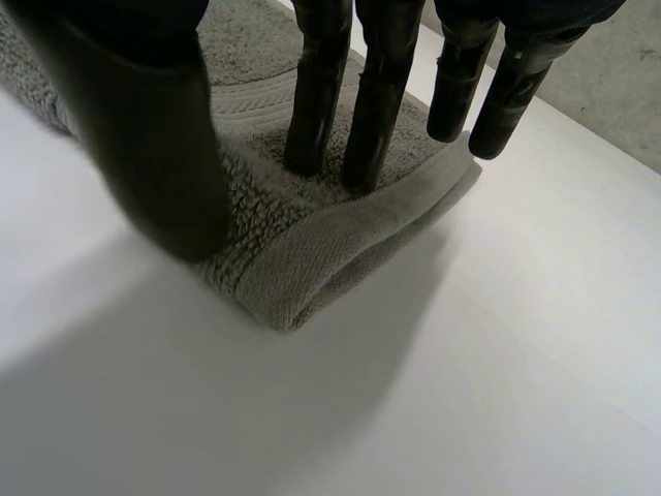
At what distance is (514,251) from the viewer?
0.28 metres

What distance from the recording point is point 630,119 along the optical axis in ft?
1.81

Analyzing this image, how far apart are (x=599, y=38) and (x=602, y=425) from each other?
20.47 inches

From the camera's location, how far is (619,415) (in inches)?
9.36

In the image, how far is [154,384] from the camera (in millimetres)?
160

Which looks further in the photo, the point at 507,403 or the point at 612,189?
the point at 612,189

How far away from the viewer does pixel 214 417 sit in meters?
0.16

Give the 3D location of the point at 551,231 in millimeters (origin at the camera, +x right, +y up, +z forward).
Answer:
(174, 10, 315)

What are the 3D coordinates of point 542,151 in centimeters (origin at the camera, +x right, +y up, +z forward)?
(22.5, 9.7, 42.2)

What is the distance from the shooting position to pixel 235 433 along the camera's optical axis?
161 millimetres

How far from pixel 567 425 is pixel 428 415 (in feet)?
0.29

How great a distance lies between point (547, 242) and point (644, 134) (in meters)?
0.39

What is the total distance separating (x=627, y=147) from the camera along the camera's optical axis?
56.5 cm

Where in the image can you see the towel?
[301, 269]

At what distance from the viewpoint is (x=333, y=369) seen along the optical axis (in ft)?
0.62

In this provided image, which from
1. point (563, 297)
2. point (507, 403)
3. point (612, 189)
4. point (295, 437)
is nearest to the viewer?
point (295, 437)

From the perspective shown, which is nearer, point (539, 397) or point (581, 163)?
point (539, 397)

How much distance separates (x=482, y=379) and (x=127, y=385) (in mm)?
173
